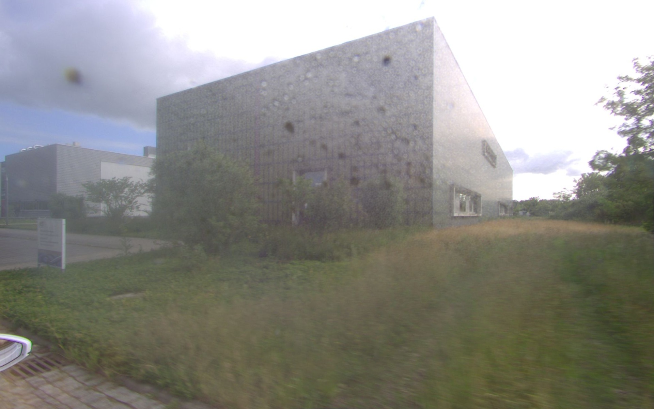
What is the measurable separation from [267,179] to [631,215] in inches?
1617

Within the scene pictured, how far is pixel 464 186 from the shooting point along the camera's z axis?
23.0 m

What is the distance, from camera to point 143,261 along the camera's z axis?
845cm

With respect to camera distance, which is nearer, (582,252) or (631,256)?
(631,256)

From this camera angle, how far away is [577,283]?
6.71 metres

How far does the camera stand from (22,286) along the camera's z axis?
586 cm

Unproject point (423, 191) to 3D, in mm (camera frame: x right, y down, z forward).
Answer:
(4707, -925, 16327)

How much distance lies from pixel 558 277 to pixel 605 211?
43471 millimetres

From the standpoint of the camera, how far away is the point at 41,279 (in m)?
6.49

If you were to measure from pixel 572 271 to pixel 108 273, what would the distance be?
1020 cm

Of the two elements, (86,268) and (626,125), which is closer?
(86,268)

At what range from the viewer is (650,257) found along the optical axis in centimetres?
619

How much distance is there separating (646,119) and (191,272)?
16354mm

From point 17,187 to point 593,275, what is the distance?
61.9 meters

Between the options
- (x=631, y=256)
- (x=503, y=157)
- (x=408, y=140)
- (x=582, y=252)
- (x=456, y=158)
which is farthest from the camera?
(x=503, y=157)

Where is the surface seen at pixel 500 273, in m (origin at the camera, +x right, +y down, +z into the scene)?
(3.49, 1.22, 6.73)

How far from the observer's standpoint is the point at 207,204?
8682 mm

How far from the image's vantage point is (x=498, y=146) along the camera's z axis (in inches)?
1715

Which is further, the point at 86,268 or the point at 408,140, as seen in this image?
the point at 408,140

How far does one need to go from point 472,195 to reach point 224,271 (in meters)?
24.2

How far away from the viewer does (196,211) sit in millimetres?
8879

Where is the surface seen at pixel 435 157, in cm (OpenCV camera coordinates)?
(531, -253, 1645)

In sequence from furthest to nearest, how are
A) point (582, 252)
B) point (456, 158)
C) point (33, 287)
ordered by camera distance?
point (456, 158) → point (582, 252) → point (33, 287)
